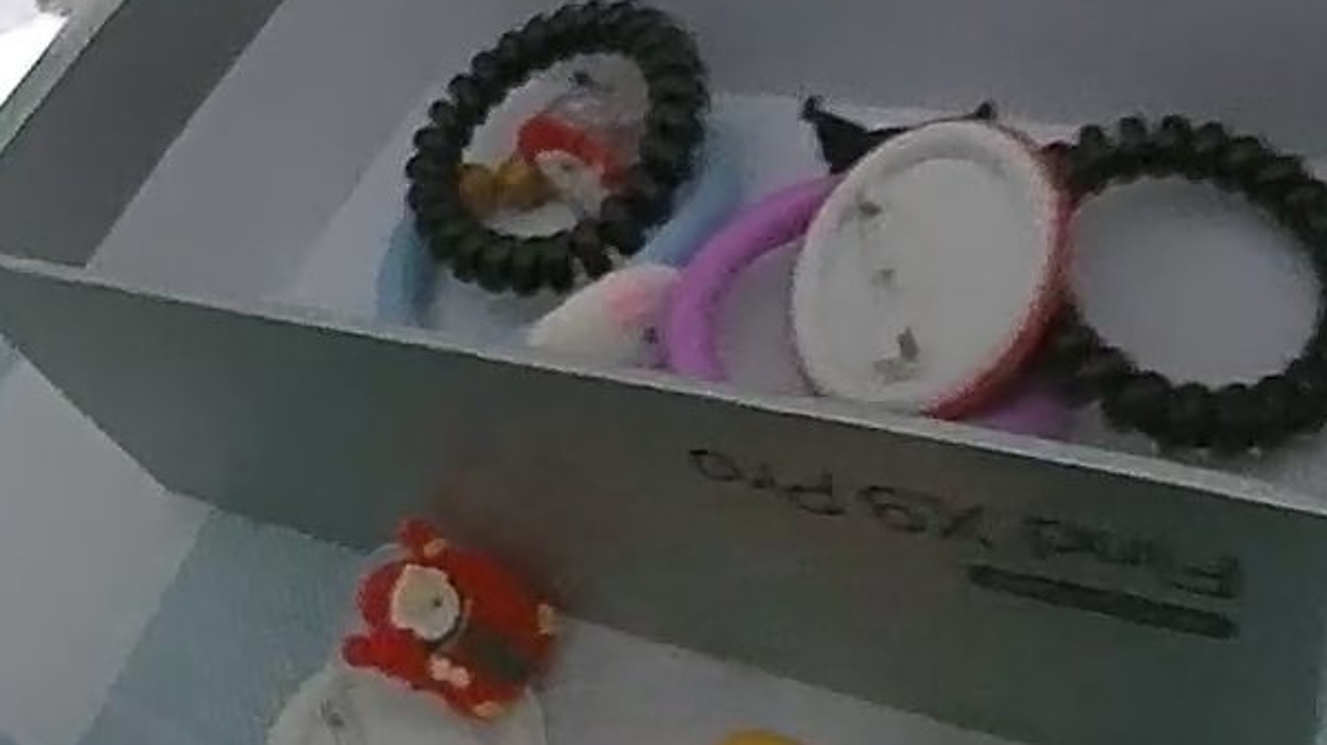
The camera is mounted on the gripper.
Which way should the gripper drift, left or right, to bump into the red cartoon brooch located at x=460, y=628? left
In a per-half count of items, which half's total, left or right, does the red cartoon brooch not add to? right
